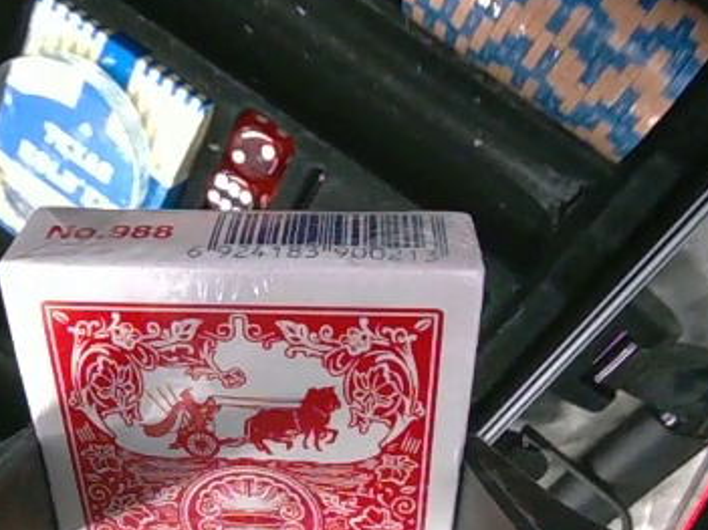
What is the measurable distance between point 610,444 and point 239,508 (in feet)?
0.58

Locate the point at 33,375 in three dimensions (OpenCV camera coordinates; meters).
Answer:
(-0.046, 0.016, 0.121)

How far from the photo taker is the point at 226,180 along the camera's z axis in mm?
278

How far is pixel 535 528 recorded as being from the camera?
0.320ft

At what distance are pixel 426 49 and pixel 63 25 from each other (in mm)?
113

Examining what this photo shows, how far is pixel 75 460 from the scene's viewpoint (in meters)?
0.13

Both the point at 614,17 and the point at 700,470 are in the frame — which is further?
the point at 700,470

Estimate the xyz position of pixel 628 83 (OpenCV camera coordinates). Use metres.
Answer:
(0.061, -0.040, 0.205)

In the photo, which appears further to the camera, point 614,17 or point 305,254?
point 614,17

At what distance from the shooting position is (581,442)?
0.30 m

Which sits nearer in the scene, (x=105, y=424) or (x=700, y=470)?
(x=105, y=424)

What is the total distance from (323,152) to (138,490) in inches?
5.91

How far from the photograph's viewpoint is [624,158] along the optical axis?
0.751 feet

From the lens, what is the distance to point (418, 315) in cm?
11.5

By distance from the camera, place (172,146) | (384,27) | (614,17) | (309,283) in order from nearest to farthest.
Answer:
(309,283) < (614,17) < (384,27) < (172,146)

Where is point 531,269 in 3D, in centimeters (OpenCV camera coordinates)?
(5.0, 0.2, 25.7)

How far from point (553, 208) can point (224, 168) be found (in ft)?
0.33

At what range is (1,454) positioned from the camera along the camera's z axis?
4.76 inches

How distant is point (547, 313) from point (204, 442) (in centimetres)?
13.9

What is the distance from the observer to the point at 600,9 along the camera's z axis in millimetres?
203

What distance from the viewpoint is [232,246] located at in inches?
4.54

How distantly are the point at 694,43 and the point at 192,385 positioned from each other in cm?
14.2

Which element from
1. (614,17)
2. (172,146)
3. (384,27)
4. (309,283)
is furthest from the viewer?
(172,146)
